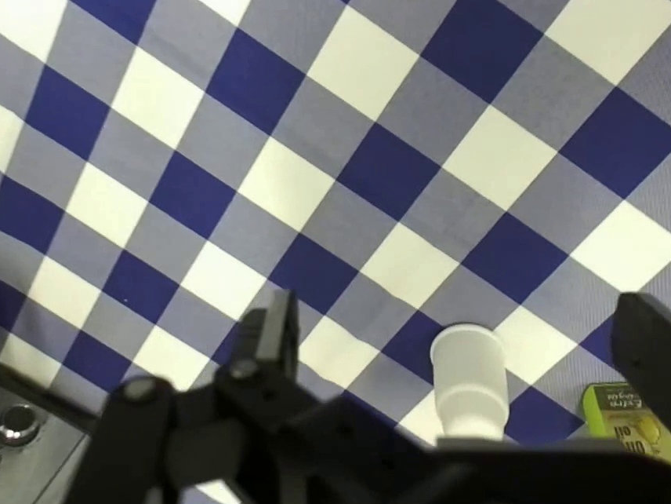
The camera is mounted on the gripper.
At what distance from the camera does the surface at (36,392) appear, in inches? 17.5 in or so.
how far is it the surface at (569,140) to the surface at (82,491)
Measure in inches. My estimate is 10.8 in.
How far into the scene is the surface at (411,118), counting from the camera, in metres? Close to 0.304 m.
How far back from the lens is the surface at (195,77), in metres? Its depth is about 0.318 m.
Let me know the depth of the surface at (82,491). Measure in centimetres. 8.5 cm or so.
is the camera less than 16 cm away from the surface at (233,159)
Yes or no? no
